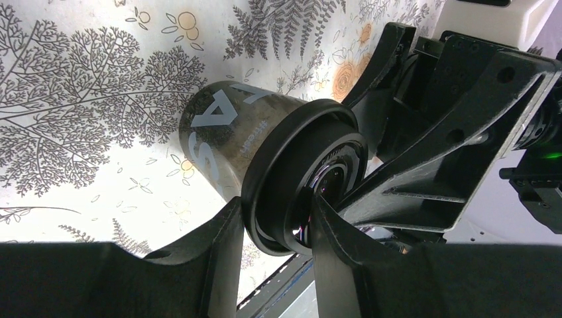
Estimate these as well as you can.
camera to point (423, 85) distance pls Answer: 19.8 centimeters.
ok so point (168, 61) and point (481, 193), which one is further away from the camera in this shot Answer: Point (481, 193).
Next: point (128, 115) or point (368, 31), which is closer to the camera? Answer: Point (128, 115).
Looking at this photo, what's the depth of point (138, 154)? Answer: 17.8 centimeters.
From the camera, how far is point (250, 205)? Answer: 12.5 centimeters.
